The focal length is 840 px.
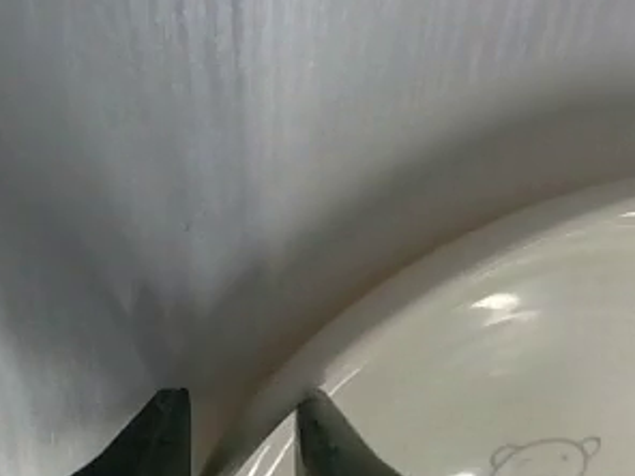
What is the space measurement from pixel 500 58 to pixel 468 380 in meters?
0.064

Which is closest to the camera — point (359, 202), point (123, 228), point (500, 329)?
point (123, 228)

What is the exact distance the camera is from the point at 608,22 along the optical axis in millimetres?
142

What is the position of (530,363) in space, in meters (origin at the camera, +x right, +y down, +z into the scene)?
(0.042, 0.025, 0.171)

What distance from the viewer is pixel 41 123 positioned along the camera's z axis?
0.340 ft

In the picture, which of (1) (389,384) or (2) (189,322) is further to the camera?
(1) (389,384)

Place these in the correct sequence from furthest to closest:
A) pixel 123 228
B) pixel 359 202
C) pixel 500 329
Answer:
pixel 500 329, pixel 359 202, pixel 123 228

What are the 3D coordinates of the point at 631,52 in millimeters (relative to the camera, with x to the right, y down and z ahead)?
(53, -31, 149)

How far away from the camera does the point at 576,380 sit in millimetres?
180

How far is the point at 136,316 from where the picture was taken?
0.430 ft

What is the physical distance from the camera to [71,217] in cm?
11.4

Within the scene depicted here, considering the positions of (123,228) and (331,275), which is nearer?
(123,228)

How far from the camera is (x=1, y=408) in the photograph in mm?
129

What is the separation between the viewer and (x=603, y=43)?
0.473ft

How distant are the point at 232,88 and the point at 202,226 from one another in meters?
0.023

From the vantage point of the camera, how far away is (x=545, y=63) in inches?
5.53

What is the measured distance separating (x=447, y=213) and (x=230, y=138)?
4.9 centimetres

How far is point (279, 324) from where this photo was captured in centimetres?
14.9

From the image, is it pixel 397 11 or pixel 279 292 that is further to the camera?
pixel 279 292

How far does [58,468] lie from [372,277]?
0.217 feet

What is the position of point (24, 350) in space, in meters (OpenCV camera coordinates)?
(-0.045, 0.017, 0.124)

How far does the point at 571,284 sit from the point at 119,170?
0.299ft

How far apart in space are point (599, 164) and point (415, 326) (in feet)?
0.157
